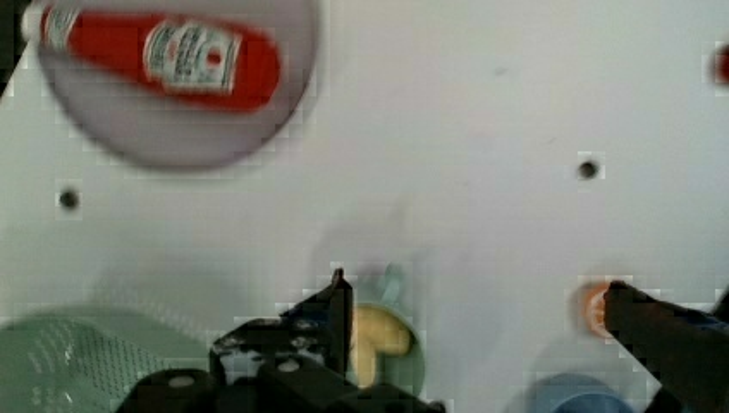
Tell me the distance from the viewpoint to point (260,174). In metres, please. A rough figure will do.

0.50 m.

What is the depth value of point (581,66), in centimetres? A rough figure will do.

49 cm.

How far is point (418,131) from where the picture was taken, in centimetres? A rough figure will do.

50 cm.

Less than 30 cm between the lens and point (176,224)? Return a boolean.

False

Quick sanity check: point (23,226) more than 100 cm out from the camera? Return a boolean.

False

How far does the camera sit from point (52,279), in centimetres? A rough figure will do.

49 cm.

